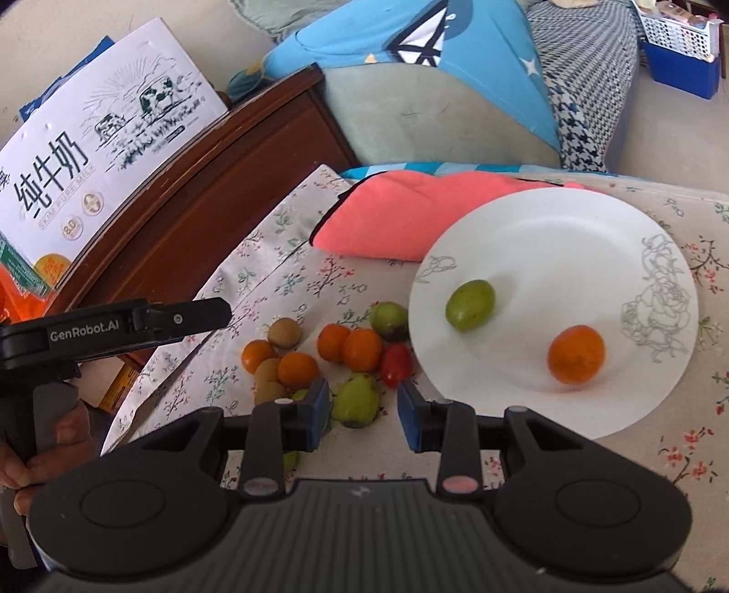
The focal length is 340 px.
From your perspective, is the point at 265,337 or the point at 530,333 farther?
the point at 265,337

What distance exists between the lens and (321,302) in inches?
12.60

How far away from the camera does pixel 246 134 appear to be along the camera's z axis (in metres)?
0.389

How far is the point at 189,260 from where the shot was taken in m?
0.393

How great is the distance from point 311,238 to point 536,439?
0.316m

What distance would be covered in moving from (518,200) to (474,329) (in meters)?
0.125

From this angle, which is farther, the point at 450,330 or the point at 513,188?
the point at 513,188

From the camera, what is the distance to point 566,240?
22.2 cm

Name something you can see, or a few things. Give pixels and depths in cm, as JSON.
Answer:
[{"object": "plate", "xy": [523, 237], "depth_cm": 24.1}]

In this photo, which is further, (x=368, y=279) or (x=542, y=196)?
(x=368, y=279)

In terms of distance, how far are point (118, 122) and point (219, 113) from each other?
14.9 cm

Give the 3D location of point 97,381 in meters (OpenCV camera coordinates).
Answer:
(-0.444, 0.126, 0.440)

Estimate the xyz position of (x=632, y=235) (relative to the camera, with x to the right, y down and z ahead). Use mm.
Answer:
(200, -53, 186)

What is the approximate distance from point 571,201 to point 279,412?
266mm

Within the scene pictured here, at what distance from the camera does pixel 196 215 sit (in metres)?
0.381

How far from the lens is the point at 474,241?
257mm

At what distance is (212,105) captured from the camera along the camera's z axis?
0.386 meters

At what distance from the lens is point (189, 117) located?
371mm
